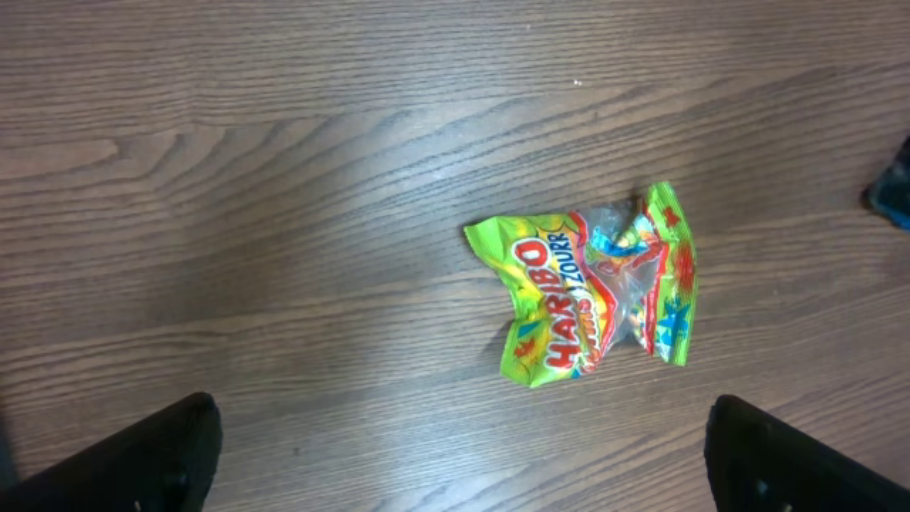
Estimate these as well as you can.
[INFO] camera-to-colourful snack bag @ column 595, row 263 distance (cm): 32.0
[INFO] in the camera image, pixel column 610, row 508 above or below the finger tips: below
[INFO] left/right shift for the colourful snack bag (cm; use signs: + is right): 9.6
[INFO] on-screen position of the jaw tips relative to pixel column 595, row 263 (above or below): below
